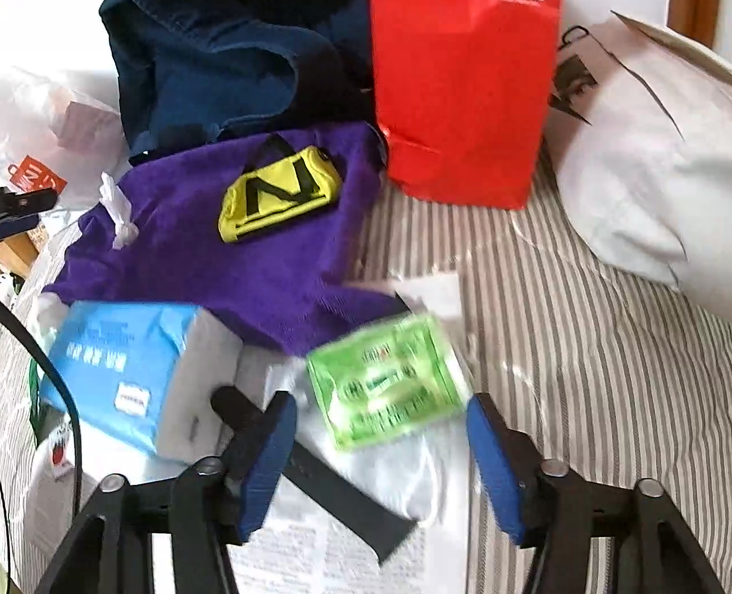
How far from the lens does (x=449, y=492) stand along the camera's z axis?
0.15 meters

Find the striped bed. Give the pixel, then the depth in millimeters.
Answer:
(574, 355), 184 millimeters

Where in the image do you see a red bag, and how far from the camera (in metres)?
(460, 66), 0.168 metres

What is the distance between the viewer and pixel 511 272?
225 millimetres

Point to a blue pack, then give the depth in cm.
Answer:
(120, 366), 16.2 cm

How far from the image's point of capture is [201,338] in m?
0.18

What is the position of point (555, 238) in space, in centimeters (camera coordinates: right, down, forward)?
(14.3, -4.6, 23.5)

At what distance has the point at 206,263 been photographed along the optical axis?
273 mm

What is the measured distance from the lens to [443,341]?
168 mm

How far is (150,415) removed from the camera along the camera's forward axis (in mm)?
145

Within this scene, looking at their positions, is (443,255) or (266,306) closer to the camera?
(266,306)

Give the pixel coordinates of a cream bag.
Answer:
(687, 168)

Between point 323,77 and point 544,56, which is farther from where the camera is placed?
point 323,77

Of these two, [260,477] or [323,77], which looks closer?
[260,477]

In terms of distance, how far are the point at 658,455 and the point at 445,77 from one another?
0.860 feet

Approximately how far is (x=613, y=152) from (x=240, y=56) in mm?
392

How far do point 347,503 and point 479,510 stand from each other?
6.9 cm

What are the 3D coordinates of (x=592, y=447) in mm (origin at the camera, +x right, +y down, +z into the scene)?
(125, 83, 150)

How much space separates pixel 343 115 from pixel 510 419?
29.0 cm

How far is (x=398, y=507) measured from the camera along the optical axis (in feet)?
0.51

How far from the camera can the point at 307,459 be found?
17.4 centimetres

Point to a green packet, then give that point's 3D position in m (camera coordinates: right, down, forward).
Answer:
(392,377), at (0.013, 0.039, 0.166)
